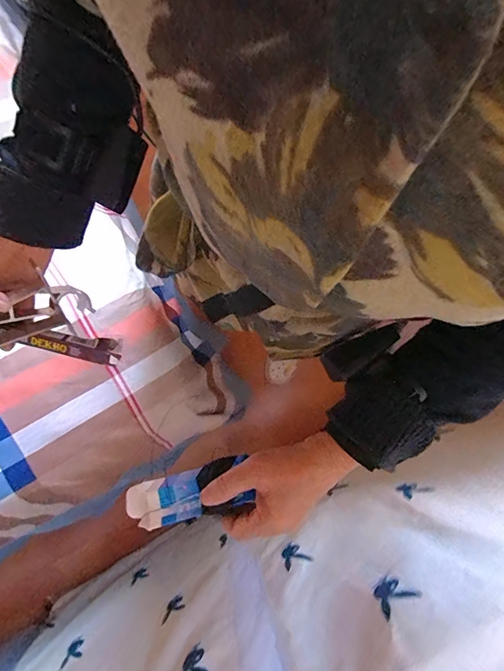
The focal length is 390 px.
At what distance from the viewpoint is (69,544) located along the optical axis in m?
1.27

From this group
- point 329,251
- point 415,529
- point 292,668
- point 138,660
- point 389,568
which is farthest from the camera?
point 138,660

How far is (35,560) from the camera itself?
124.7 cm

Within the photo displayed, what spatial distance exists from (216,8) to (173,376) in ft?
2.34

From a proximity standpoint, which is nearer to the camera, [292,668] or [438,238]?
[438,238]

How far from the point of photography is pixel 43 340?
0.38 metres

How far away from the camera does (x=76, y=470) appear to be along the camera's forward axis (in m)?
0.72

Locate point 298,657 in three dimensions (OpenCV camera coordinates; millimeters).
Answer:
(55, 377, 454)

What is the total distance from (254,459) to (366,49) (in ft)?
0.97

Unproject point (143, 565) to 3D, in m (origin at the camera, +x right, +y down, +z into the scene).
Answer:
(-0.281, 0.593, 1.001)

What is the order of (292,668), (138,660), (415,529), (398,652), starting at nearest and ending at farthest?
(398,652) < (292,668) < (415,529) < (138,660)

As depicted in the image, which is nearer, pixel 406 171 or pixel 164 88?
pixel 406 171

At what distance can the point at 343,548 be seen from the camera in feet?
1.98

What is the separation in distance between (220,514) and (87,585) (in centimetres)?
104.0

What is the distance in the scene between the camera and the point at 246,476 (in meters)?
0.33

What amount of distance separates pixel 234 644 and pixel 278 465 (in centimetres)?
37.1

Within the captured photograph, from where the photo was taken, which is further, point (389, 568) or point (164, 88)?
point (389, 568)

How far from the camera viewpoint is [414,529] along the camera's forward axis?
552 mm

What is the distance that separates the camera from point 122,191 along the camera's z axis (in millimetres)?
344

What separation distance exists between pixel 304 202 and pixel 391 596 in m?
0.47

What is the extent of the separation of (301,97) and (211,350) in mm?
866

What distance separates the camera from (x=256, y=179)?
183 millimetres

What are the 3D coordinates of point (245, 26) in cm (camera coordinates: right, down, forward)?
(-0.2, -10.3, 12.9)
